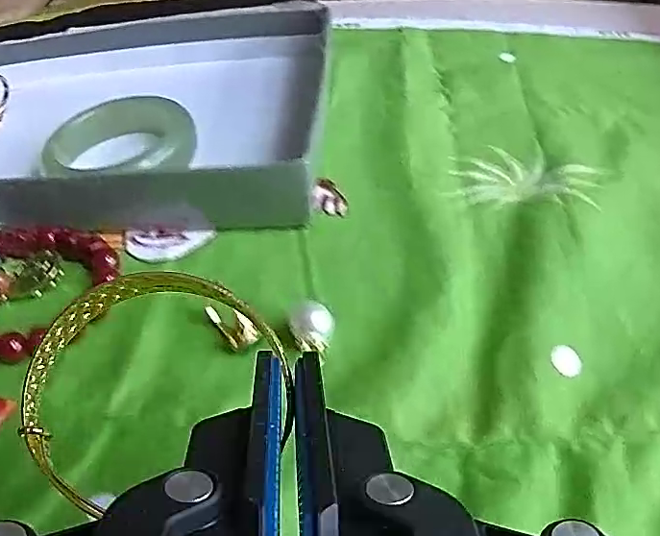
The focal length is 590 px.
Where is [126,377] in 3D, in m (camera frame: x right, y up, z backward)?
(-0.066, -0.037, -0.183)

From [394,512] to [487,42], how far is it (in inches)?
13.50

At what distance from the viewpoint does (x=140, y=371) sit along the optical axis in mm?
185

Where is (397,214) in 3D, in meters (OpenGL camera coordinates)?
(0.027, 0.021, -0.234)

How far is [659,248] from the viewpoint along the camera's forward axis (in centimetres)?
20.8

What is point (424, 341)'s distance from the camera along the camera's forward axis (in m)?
0.187

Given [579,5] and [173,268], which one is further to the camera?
[579,5]

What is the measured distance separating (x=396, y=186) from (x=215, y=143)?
9.3 cm

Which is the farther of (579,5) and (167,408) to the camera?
(579,5)

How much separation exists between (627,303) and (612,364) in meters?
0.029

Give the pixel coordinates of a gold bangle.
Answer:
(88, 352)

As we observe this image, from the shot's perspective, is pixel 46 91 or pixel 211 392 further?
pixel 46 91

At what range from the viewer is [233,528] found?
76 mm

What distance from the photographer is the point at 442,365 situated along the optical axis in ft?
0.587

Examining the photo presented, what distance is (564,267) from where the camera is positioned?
0.663ft

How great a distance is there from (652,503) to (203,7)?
45.6cm

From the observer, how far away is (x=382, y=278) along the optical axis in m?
0.210

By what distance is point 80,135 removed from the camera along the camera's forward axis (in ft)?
0.898
